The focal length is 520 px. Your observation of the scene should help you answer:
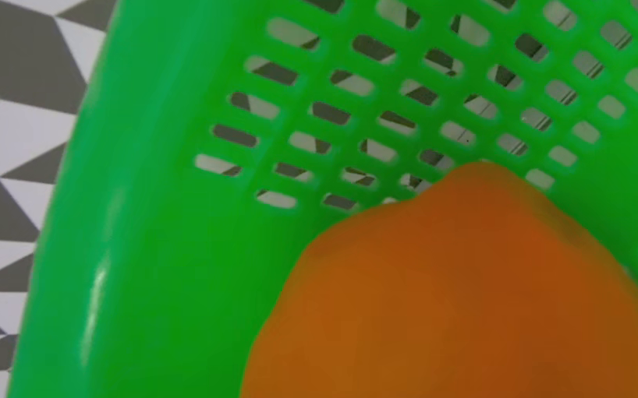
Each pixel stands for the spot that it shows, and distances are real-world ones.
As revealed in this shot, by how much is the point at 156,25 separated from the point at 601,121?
85 mm

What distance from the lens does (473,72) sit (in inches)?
3.62

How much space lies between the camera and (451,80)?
0.093 metres

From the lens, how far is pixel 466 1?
84 mm

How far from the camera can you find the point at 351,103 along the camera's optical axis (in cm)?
9.4

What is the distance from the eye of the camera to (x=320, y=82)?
9.1 cm

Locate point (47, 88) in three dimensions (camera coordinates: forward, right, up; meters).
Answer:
(0.146, -0.063, 0.026)

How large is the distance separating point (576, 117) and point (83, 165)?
0.290 feet

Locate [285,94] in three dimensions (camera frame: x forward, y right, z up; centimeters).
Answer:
(9.2, -0.5, 1.7)

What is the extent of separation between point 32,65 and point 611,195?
0.137 m

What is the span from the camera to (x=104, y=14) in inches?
5.04

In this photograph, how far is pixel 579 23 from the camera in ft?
0.285

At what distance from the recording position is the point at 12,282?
0.688ft

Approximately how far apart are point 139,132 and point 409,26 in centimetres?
4.7

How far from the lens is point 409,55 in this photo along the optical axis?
0.293ft

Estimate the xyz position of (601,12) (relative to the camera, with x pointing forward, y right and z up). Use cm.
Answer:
(8.6, 5.2, 3.2)
